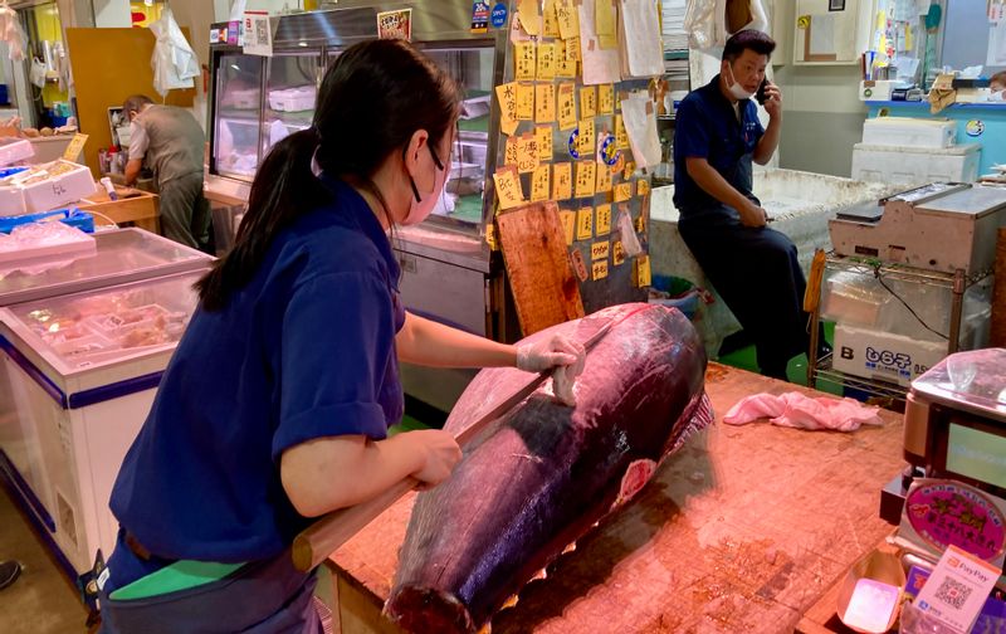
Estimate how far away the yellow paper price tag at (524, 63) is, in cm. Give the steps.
Endpoints: (524, 40), (526, 80)
Real size ≈ 16.7 cm
Size in the image = √((526 − 524)² + (80 − 40)²) = 40 px
Focal length ≈ 840 px
Distance = focal length × real size ÷ size in the image = 840 × 16.7 ÷ 40 = 350.7 cm
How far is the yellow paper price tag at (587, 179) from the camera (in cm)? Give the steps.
Endpoints: (585, 160), (584, 197)
Real size ≈ 17.5 cm
Size in the image = √((585 − 584)² + (197 − 160)²) = 37 px
Distance = focal length × real size ÷ size in the image = 840 × 17.5 ÷ 37 = 397.3 cm
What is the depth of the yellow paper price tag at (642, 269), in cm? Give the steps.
Endpoints: (642, 254), (644, 287)
Real size ≈ 17.4 cm
Size in the image = √((644 − 642)² + (287 − 254)²) = 33 px
Distance = focal length × real size ÷ size in the image = 840 × 17.4 ÷ 33 = 442.9 cm
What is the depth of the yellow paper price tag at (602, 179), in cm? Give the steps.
Endpoints: (602, 162), (602, 192)
Real size ≈ 14.5 cm
Size in the image = 192 − 162 = 30 px
Distance = focal length × real size ÷ size in the image = 840 × 14.5 ÷ 30 = 406.0 cm
